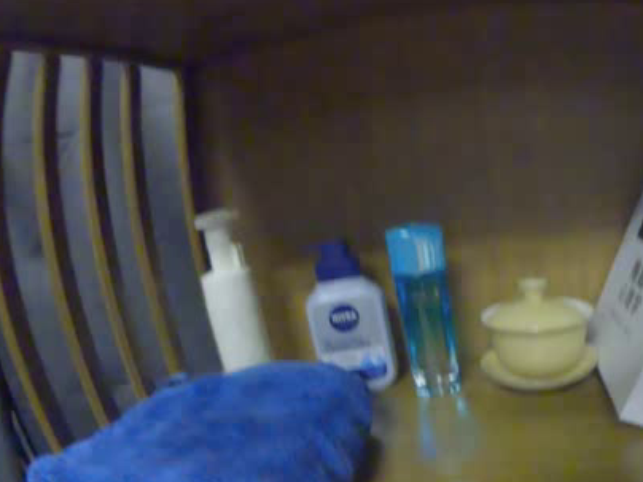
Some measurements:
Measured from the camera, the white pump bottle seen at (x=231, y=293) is 0.418 metres away.
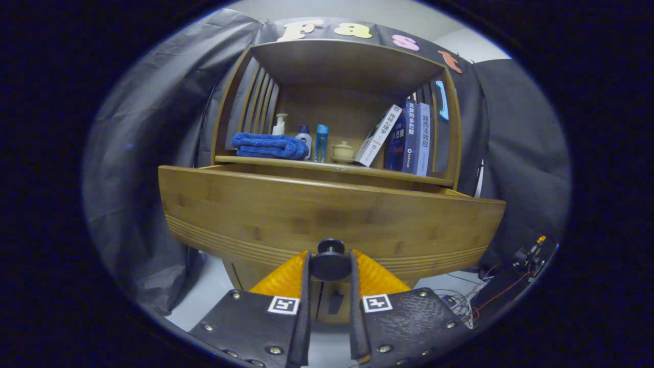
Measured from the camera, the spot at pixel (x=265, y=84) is 0.421 metres away.
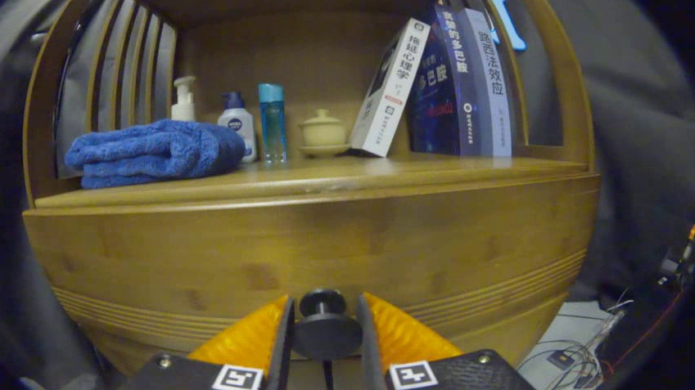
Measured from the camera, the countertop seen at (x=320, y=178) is 0.156 metres away.
